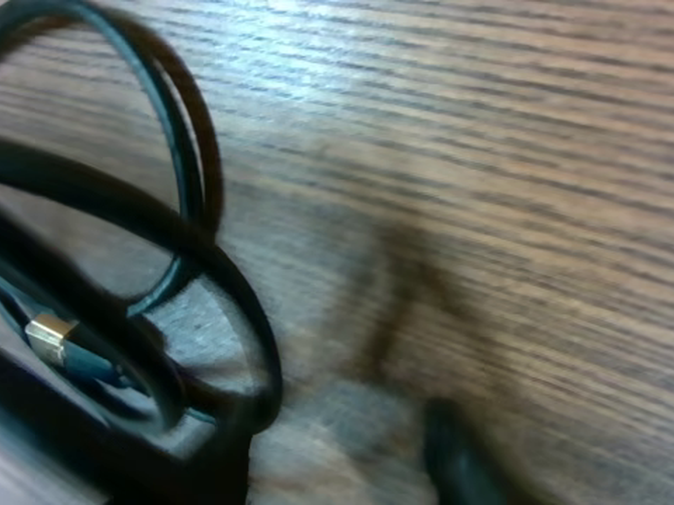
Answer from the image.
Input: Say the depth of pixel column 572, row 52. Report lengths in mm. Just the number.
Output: 77
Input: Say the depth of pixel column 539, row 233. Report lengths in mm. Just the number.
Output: 85
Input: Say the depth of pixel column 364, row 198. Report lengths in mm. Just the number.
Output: 98
